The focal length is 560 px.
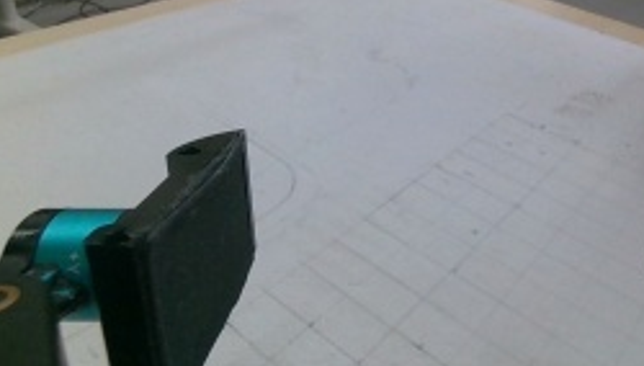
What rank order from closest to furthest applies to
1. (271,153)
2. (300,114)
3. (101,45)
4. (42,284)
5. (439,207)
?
(42,284) → (439,207) → (271,153) → (300,114) → (101,45)

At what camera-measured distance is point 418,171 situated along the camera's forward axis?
0.956 ft

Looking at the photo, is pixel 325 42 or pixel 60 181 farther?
pixel 325 42

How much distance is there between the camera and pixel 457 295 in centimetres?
22.6

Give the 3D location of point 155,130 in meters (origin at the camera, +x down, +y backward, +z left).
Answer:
(-0.029, -0.317, 0.089)

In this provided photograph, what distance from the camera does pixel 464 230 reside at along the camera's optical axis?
25.6cm

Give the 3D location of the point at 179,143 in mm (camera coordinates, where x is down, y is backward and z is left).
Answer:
(-22, -309, 74)

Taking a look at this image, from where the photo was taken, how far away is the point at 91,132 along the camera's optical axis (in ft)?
1.031

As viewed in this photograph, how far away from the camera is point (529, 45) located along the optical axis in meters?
0.429

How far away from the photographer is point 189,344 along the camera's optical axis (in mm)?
80

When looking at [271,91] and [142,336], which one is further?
[271,91]

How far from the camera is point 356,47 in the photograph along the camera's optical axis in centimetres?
41.0

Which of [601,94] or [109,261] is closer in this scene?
[109,261]

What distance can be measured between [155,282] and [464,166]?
24.7cm

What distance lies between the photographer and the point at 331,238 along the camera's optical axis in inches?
9.93

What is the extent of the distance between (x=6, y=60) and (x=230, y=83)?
0.464ft

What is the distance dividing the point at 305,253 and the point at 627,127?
9.01 inches

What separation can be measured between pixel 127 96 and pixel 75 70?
4.9 cm

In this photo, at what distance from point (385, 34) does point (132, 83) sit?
189 mm

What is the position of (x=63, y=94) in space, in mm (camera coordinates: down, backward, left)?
(-53, -346, 149)

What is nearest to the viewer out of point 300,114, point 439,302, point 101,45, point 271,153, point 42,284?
point 42,284

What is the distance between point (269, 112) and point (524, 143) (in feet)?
0.497

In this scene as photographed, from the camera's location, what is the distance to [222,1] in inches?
18.58
